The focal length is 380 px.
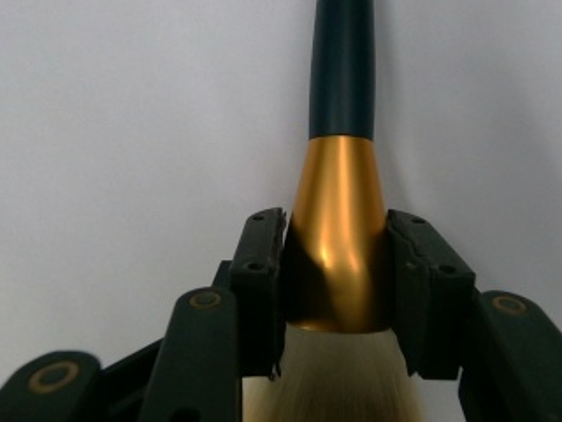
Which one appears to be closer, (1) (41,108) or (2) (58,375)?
(2) (58,375)

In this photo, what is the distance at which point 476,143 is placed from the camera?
11.4 centimetres

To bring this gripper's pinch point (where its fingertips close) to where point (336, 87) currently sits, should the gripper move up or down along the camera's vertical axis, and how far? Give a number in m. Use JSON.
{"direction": "up", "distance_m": 0.032}

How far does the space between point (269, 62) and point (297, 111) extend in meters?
0.02

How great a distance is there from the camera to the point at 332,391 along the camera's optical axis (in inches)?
2.78

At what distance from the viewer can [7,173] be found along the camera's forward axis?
12.3 centimetres

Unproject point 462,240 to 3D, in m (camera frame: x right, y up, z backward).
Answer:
(0.057, -0.009, -0.116)

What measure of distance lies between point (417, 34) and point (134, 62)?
86 mm

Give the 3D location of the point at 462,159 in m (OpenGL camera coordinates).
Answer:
(0.056, 0.016, -0.114)

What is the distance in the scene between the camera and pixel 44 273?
0.12 m

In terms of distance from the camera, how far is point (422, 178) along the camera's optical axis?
0.12 m

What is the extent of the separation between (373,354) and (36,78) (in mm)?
125

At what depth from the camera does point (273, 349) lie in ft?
0.23

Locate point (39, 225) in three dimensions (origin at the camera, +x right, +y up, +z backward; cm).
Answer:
(-7.6, -0.5, -12.4)

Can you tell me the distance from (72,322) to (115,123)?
0.213ft

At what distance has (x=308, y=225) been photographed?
0.257 ft

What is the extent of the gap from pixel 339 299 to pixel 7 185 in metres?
0.11

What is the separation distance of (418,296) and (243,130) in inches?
2.88

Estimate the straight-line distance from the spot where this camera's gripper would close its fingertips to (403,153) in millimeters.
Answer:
34

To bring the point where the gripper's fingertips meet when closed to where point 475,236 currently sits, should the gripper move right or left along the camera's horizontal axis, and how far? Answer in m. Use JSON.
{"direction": "right", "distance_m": 0.047}

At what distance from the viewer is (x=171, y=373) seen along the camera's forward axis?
51mm

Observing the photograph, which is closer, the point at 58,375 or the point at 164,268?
the point at 58,375

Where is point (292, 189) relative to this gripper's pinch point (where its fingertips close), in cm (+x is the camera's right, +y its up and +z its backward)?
(-1.0, 1.3, -0.6)

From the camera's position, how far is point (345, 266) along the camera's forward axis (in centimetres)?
7.5
